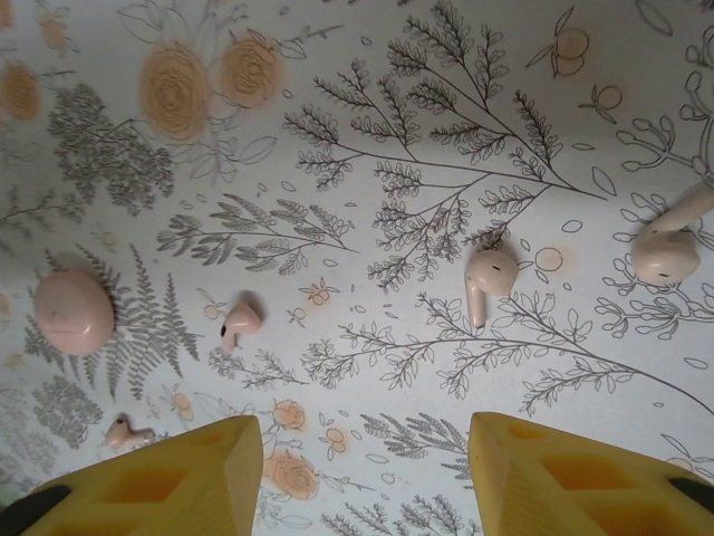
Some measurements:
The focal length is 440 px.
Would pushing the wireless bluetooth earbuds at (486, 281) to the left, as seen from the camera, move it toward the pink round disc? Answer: Yes.
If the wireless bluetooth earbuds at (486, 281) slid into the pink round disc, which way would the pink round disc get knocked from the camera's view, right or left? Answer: Left.
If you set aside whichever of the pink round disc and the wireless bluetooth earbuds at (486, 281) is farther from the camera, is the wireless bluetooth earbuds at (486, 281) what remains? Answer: Yes.
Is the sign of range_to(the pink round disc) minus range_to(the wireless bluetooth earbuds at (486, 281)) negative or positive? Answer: Positive.
